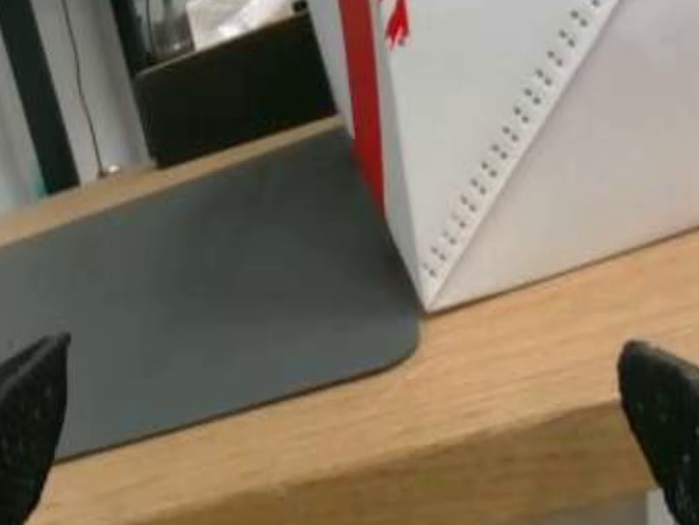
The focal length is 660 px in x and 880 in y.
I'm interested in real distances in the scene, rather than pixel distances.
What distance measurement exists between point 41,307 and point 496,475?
0.297m

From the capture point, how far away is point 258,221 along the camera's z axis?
401 mm

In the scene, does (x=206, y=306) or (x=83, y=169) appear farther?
(x=83, y=169)

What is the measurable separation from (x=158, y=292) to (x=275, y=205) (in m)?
0.110

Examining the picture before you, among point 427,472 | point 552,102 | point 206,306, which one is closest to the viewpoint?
point 427,472

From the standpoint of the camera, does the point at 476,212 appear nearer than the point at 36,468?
No

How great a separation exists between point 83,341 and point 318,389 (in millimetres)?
152

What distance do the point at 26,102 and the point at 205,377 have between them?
864 mm

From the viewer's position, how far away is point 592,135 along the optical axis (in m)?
0.213

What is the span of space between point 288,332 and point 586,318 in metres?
0.105

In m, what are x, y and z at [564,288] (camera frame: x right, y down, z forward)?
(0.068, 0.007, 0.218)

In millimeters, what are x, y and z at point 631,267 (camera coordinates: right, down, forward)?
(88, 2, 217)

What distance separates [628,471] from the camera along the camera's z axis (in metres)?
0.164

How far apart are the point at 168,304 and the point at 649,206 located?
206 millimetres

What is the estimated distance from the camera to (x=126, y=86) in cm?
140.8

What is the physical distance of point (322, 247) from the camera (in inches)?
12.56

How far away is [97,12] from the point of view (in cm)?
128.1

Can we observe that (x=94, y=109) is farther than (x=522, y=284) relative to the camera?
Yes

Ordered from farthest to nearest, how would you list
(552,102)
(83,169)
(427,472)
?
1. (83,169)
2. (552,102)
3. (427,472)

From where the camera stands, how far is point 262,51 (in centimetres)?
66.6

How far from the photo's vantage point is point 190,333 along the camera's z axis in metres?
0.273

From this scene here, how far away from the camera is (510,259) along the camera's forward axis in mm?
220

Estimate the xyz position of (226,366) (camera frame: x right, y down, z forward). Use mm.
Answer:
(-45, 29, 236)
